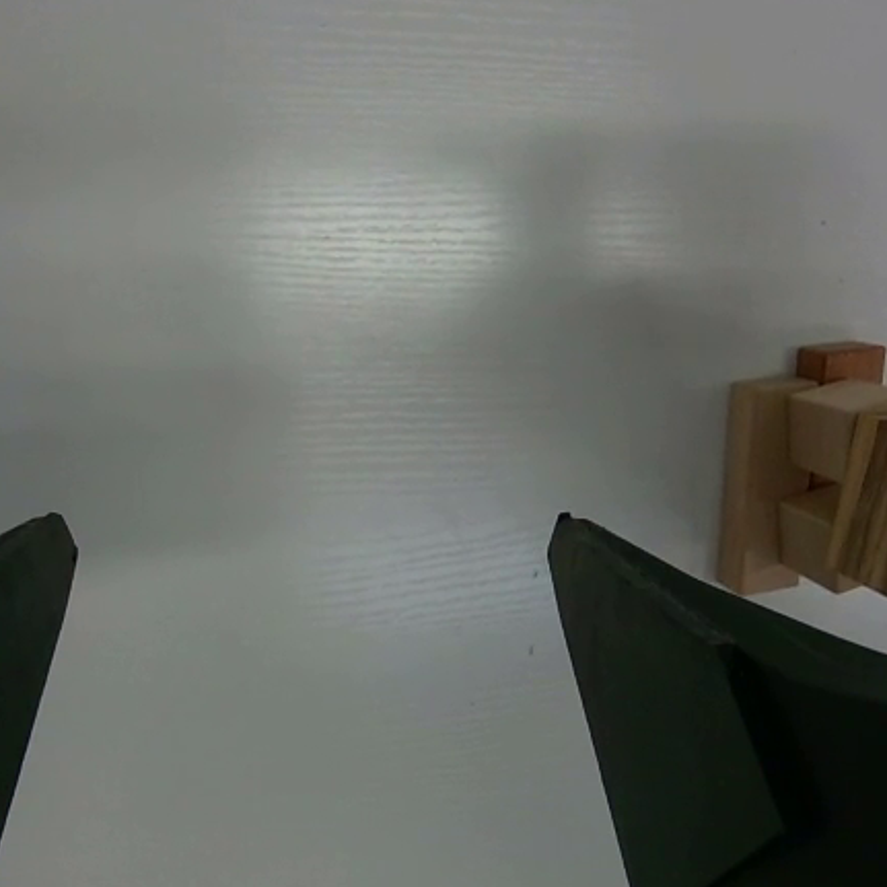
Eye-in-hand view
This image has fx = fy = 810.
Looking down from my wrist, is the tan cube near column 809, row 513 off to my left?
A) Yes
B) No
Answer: B
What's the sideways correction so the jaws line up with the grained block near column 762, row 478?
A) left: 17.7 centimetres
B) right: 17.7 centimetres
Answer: B
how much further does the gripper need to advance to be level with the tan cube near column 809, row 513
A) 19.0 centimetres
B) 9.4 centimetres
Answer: B
